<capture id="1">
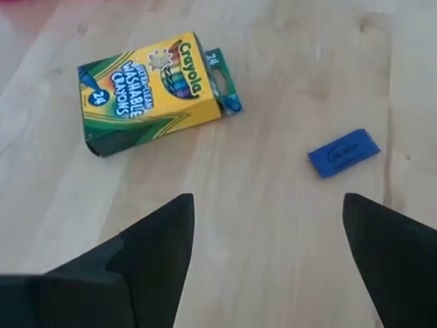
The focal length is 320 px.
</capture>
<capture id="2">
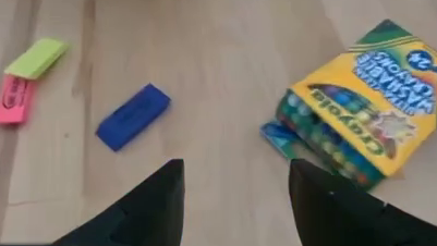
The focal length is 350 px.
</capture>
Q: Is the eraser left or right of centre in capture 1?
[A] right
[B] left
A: [A] right
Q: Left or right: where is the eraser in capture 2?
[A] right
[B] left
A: [B] left
